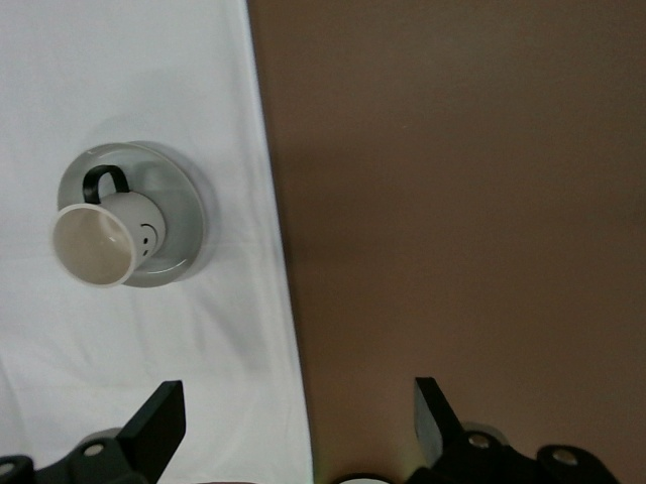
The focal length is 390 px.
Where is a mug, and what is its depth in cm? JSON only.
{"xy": [104, 237], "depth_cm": 50.1}
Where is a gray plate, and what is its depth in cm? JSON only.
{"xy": [153, 175], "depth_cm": 46.6}
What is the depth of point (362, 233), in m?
0.478
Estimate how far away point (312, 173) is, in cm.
45.9
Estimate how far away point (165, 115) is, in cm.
44.9
